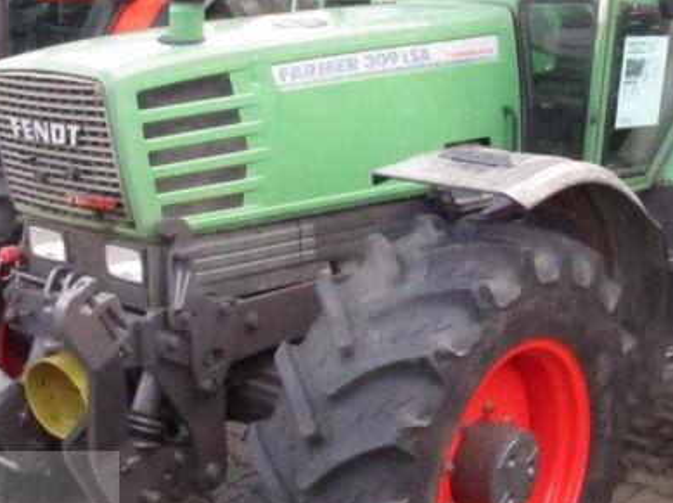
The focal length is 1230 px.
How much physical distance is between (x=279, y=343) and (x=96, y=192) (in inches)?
23.0

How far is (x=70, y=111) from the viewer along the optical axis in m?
3.02

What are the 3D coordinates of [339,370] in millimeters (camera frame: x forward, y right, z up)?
(2566, 8, -246)

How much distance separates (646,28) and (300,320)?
1.39 m

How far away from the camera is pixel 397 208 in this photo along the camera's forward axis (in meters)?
3.37

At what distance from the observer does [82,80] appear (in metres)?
2.95

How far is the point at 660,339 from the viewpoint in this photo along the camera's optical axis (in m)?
3.47

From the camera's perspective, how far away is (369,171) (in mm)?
3247

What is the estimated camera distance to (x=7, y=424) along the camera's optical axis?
3.09 metres

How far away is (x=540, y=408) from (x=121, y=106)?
1264 millimetres

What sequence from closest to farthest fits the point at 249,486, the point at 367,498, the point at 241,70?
the point at 367,498
the point at 241,70
the point at 249,486

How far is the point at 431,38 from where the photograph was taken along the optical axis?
3.32 metres

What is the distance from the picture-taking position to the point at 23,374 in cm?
321

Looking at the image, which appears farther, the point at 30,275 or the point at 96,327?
the point at 30,275

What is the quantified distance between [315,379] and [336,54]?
965mm

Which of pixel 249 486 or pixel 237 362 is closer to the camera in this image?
pixel 237 362

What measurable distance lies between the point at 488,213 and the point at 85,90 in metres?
1.00

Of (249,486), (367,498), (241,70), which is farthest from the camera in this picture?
(249,486)

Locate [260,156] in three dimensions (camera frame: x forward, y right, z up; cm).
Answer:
(306, -19, 24)

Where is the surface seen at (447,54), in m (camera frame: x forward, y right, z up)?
(3.36, 0.31, 0.54)

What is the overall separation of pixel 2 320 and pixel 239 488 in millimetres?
923

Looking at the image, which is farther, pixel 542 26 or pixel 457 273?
pixel 542 26

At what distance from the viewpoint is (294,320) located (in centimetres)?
312
